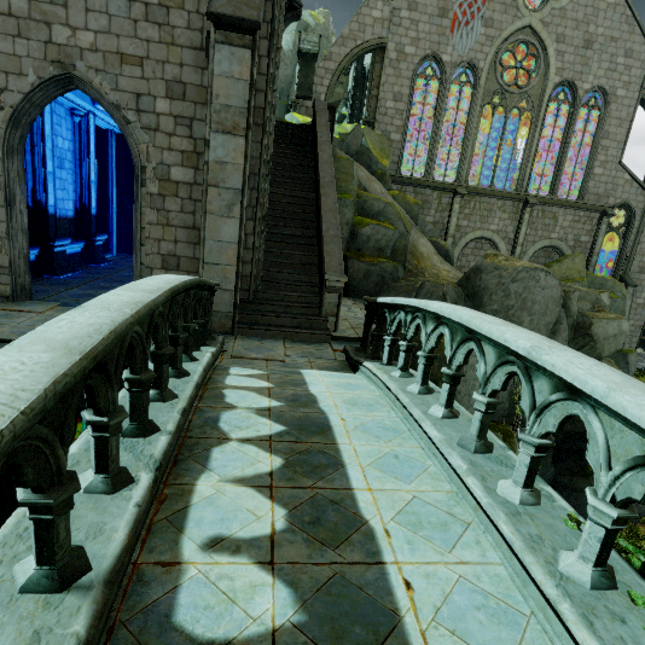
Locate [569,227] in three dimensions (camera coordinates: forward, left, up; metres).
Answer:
(26.60, -16.63, 6.41)

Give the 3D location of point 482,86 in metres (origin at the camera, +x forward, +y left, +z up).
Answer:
(23.60, -9.61, 14.26)

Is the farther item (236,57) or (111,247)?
(111,247)

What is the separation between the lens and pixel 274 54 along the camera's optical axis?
8.15 m

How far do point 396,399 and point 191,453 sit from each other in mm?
2529

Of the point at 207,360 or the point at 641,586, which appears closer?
the point at 641,586

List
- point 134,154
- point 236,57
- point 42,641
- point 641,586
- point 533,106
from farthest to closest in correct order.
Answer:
point 533,106 > point 134,154 > point 236,57 > point 641,586 > point 42,641

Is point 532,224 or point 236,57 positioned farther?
point 532,224

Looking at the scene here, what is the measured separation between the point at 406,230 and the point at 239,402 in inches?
516

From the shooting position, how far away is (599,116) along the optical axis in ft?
83.1

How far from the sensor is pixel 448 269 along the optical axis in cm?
1758

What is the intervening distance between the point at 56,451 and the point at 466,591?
2.56m

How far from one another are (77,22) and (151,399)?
27.8ft

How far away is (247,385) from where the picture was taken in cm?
533

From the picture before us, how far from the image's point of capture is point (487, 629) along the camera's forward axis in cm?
231

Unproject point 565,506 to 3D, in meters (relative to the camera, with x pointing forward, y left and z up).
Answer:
(3.03, -1.86, -1.41)

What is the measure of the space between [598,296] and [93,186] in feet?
66.1

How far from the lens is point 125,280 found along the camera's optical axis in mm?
12847

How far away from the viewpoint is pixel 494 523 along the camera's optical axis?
9.21 ft

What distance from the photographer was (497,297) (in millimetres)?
10930

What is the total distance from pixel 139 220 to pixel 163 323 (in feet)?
20.4

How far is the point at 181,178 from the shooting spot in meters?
8.62

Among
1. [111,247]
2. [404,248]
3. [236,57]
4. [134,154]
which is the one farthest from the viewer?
[111,247]
